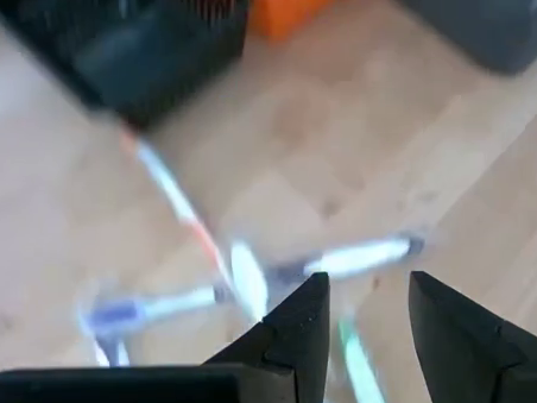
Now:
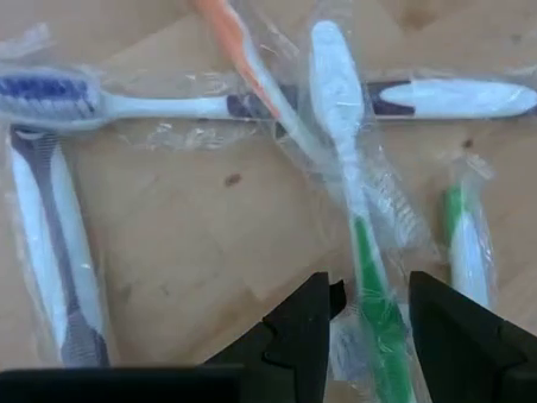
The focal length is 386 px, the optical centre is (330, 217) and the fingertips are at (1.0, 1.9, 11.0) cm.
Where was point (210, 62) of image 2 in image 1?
[204, 271]
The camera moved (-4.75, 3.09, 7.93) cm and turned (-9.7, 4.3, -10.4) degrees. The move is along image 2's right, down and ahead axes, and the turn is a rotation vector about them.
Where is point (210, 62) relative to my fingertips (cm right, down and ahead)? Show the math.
Same point in image 1: (204, 271)
Lens distortion: small
Corrected for the turn = (204, 271) rotated by (9.7, -4.3, 10.4) degrees = (170, 179)
Shift in y = 179 - 62 = 117 px
Pixels from centre = 179 - 217 = -38 px
Depth = (focal length * move down - pixels from centre * move ahead) / shift = (386 * 3.09 - (-38) * 7.93) / 117 = (1192.74 - (-301.34)) / 117 = 1494.08 / 117 = 12.8 cm
Right of the camera = (x - centre x) * depth / focal length = (210 - 330) * 12.8 / 386 = -4.0 cm
Down from the camera = (y - centre y) * depth / focal length = (62 - 217) * 12.8 / 386 = -5.1 cm
Offset = (right, down, depth) - fingertips = (-4.0, -5.1, 12.8) - (1.0, 1.9, 11.0) = (-5.0, -7.0, 1.8) cm
If I closed now, would that point be between the fingertips? no
